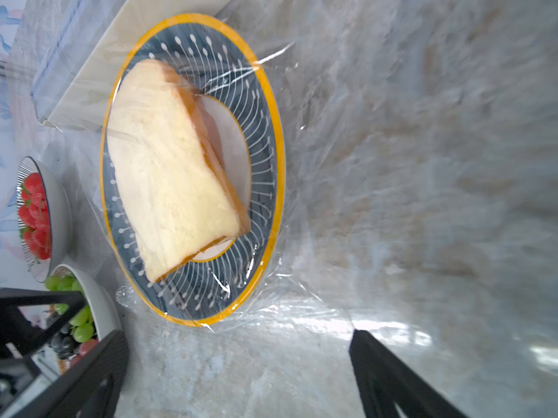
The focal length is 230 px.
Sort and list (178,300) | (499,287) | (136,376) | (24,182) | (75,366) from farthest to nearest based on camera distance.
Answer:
(24,182), (136,376), (178,300), (499,287), (75,366)

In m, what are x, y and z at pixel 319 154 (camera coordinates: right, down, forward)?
(0.024, -0.032, 0.151)

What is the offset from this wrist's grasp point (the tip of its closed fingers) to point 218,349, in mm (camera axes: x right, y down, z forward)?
(-40, 66, 108)

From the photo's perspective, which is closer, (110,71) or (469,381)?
(469,381)

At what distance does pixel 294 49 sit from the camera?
154 mm

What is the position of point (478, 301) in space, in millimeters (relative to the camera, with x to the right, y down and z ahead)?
(91, 40, 124)

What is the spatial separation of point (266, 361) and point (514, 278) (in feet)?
0.491

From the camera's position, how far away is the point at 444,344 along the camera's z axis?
13.1 centimetres

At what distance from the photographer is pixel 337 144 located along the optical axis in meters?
0.146

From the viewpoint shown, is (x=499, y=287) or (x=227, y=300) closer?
(x=499, y=287)

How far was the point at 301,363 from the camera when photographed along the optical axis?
16.6 cm

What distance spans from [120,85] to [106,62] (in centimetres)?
2.3

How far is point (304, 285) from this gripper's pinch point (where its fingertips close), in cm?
7.3

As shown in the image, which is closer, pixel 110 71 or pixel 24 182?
pixel 110 71

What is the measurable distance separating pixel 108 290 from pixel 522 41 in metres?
0.421

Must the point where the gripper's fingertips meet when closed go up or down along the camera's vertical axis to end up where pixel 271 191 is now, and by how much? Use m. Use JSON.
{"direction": "up", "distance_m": 0.061}

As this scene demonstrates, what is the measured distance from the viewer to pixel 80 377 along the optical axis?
61mm

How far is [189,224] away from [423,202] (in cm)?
13.8

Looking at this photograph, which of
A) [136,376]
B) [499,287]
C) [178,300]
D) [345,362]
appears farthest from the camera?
[136,376]

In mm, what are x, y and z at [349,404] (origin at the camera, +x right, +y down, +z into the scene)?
(42, 114, 154)

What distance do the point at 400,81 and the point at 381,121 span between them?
0.019 metres

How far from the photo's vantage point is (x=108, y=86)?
20.4 centimetres

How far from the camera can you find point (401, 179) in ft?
0.439

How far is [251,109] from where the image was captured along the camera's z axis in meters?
0.159

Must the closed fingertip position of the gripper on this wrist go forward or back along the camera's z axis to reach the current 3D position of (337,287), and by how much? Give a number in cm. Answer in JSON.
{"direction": "forward", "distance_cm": 5.8}

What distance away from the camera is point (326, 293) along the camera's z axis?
0.509 ft

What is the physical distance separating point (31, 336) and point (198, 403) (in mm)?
167
